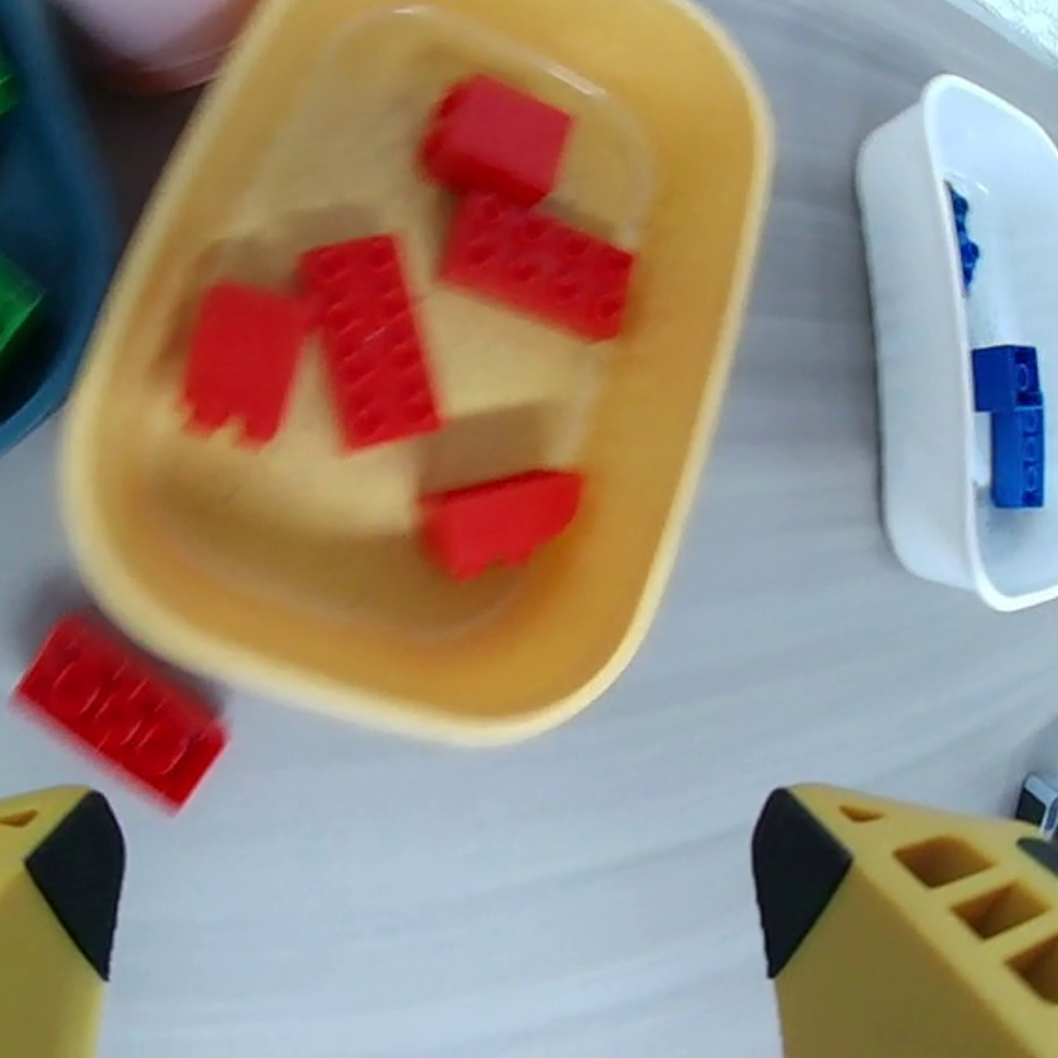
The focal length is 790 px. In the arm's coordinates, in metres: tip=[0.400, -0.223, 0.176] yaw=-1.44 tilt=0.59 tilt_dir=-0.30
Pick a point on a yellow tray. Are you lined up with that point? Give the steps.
Yellow tray: pixel (271, 568)
Where the gripper would land: (309, 685)
Offset right in the picture ≈ -0.004 m
Offset up in the picture ≈ 0.025 m
Picture right, in the arm's axes = (cos(yaw), sin(yaw)) = (cos(-1.44), sin(-1.44)) = (0.130, -0.991)
Picture up, in the arm's axes = (-sin(yaw), cos(yaw)) = (0.991, 0.130)
Move = offset right × picture right + offset up × picture up = -0.004 × (0.130, -0.991) + 0.025 × (0.991, 0.130) = (0.024, 0.007) m
New position = tip + move = (0.400, -0.223) + (0.024, 0.007) = (0.424, -0.216) m
Distance to move = √(0.024² + 0.007²) = 0.025 m
Lined up (within 0.02 m)? 0.025 ≥ 0.02, so no
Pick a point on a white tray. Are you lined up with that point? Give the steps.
White tray: pixel (960, 139)
Where the gripper would land: (309, 685)
Offset right in the picture ≈ 0.326 m
Offset up in the picture ≈ 0.234 m
Picture right, in the arm's axes = (cos(yaw), sin(yaw)) = (cos(-1.44), sin(-1.44)) = (0.130, -0.991)
Picture up, in the arm's axes = (-sin(yaw), cos(yaw)) = (0.991, 0.130)
Move = offset right × picture right + offset up × picture up = 0.326 × (0.130, -0.991) + 0.234 × (0.991, 0.130) = (0.274, -0.293) m
New position = tip + move = (0.400, -0.223) + (0.274, -0.293) = (0.674, -0.516) m
Distance to move = √(0.274² + (-0.293)²) = 0.401 m
Lined up (within 0.02 m)? 0.401 ≥ 0.02, so no
